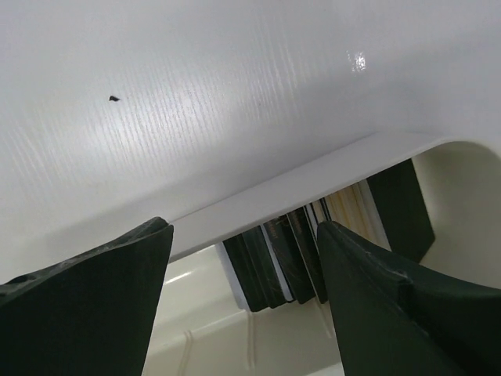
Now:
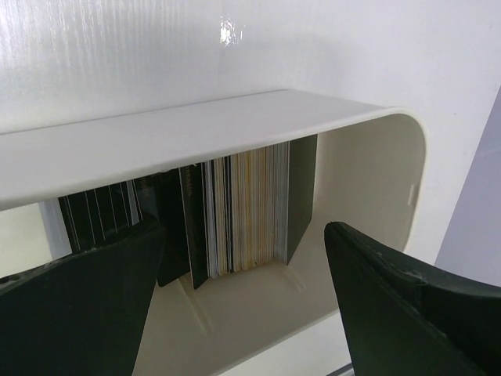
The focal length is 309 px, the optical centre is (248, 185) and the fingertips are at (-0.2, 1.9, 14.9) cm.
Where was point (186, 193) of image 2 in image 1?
[297, 232]
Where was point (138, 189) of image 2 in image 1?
[269, 233]
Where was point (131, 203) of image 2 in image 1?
[268, 244]
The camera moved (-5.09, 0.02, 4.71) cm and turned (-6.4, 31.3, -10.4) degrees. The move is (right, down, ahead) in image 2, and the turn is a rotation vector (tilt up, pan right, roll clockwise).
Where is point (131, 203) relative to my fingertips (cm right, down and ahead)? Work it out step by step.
In image 1: (268, 244)
Lens distortion: small
With the camera's turn undone = (268, 244) rotated by (6.4, -31.3, 10.4) degrees = (79, 200)
Parallax in x = 79 − 131 = -52 px
Pixels from centre = 79 − 248 = -169 px
Depth = (focal length × move right − pixels from centre × move ahead) ÷ parallax = (309 × (-5.09) − (-169) × 4.71) ÷ (-52) = (-1572.81 − (-795.99)) ÷ (-52) = -776.82 ÷ (-52) = 14.9 cm
Right of the camera = (x − centre x) × depth ÷ focal length = (131 − 248) × 14.9 ÷ 309 = -5.6 cm
Down from the camera = (y − centre y) × depth ÷ focal length = (203 − 185) × 14.9 ÷ 309 = 0.9 cm
Offset = (right, down, depth) − fingertips = (-5.6, 0.9, 14.9) − (-0.2, 1.9, 14.9) = (-5.4, -1.0, 0.0) cm
Between the fingers? no
